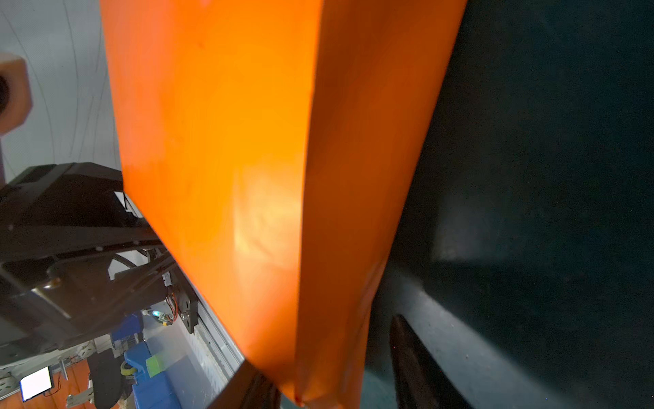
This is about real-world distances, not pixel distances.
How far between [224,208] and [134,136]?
0.08m

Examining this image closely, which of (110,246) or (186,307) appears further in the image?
(186,307)

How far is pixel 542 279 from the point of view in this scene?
82 millimetres

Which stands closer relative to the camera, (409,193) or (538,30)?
(538,30)

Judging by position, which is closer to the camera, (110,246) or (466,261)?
(466,261)

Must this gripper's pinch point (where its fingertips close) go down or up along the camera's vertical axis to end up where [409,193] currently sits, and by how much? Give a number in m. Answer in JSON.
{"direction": "up", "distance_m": 0.054}

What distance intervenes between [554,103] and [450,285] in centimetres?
7.3

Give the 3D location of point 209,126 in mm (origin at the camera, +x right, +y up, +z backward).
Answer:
(-33, 19, -63)

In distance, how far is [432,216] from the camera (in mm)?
103

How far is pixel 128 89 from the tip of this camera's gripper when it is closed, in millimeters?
131

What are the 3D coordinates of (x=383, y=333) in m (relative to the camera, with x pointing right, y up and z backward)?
(0.030, -0.069, -0.129)

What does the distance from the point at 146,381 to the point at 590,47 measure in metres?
0.76

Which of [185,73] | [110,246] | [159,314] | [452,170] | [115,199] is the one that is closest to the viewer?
[185,73]

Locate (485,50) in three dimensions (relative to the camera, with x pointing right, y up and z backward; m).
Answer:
(0.056, 0.051, -0.083)

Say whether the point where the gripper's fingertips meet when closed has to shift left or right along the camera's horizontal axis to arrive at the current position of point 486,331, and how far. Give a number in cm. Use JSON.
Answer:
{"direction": "right", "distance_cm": 6.4}

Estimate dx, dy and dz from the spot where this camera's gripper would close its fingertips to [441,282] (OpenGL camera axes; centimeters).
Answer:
(5.0, 1.6, -0.9)

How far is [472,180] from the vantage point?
9.1 cm

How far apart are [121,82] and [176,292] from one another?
318 millimetres

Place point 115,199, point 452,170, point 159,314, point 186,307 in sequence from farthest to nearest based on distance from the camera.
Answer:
point 159,314 → point 186,307 → point 115,199 → point 452,170

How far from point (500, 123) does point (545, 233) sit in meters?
0.04

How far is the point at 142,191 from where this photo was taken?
0.11 meters

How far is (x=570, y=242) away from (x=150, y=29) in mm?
155

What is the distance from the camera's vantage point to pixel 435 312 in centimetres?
10.8

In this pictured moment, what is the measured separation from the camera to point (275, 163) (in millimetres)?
50

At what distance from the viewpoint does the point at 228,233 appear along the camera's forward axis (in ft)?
0.21

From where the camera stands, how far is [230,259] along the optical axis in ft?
0.22

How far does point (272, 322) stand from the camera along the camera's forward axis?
61mm
